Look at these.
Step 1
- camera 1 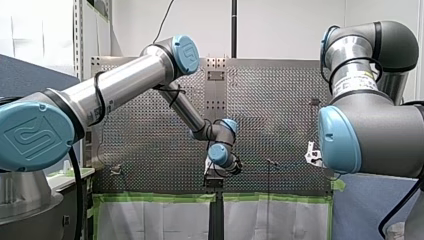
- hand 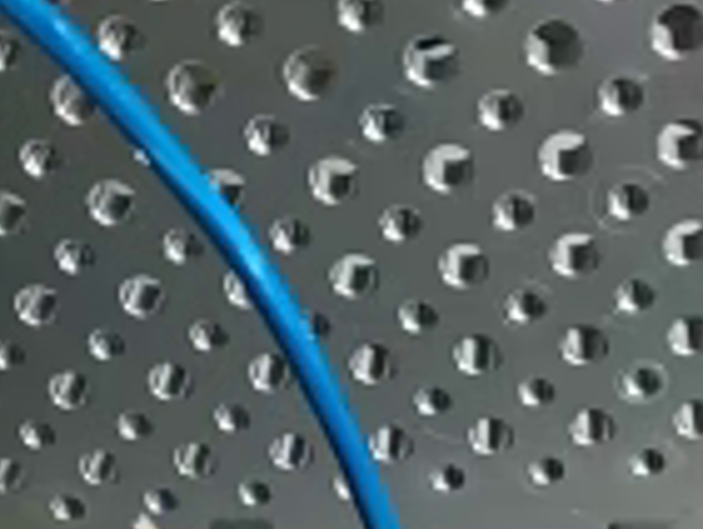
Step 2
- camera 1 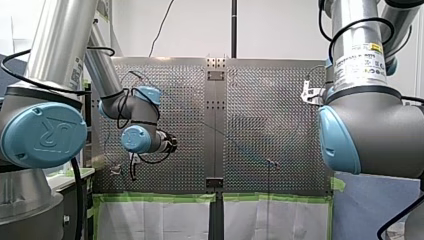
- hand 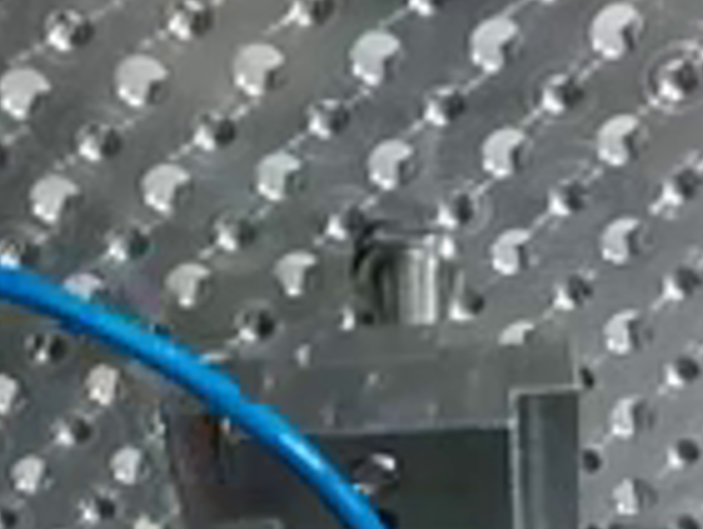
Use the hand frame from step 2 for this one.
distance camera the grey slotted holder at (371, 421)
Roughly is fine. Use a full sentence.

The grey slotted holder at (371, 421) sits 15 cm from the camera.

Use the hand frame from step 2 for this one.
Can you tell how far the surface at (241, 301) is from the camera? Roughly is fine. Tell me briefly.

The surface at (241, 301) sits 28 cm from the camera.

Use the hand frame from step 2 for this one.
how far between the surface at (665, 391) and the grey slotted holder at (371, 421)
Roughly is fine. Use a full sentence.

The distance of the surface at (665, 391) from the grey slotted holder at (371, 421) is about 15 cm.

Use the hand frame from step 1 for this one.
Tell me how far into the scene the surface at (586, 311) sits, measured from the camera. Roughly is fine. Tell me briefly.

The surface at (586, 311) sits 27 cm from the camera.

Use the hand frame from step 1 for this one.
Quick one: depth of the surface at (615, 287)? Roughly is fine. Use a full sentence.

Looking through the camera, the surface at (615, 287) is about 27 cm away.

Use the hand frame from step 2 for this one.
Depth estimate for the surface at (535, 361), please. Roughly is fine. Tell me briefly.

The surface at (535, 361) is at a depth of 16 cm.

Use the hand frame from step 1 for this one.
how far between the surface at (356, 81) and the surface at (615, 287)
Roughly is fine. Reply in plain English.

Straight-line distance, the surface at (356, 81) to the surface at (615, 287): 6 cm.

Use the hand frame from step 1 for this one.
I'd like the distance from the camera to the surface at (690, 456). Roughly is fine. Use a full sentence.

The surface at (690, 456) lies at roughly 29 cm from the camera.

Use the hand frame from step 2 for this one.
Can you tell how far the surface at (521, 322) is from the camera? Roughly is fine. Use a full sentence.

The camera's distance to the surface at (521, 322) comes out to 28 cm.

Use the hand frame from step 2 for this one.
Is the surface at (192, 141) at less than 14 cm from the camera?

No.

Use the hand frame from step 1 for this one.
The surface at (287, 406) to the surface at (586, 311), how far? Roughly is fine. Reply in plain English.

Straight-line distance, the surface at (287, 406) to the surface at (586, 311): 6 cm.

